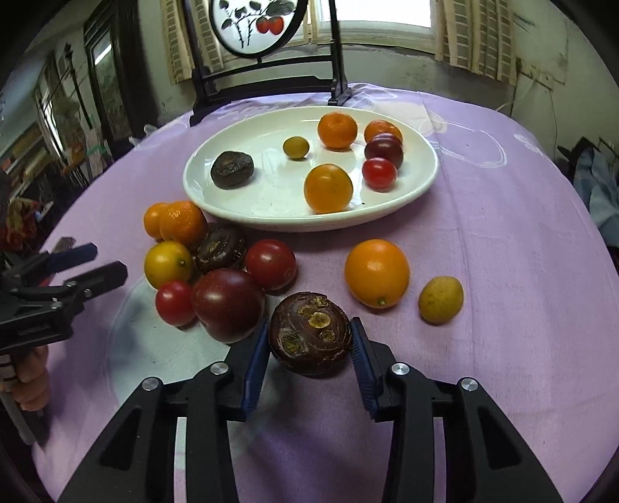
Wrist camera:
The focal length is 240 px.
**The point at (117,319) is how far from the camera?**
Roughly 146 mm

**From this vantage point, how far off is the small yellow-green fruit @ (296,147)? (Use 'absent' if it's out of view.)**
Roughly 232 mm

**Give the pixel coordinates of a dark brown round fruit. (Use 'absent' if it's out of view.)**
(309,334)

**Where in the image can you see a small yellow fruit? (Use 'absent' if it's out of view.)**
(440,299)

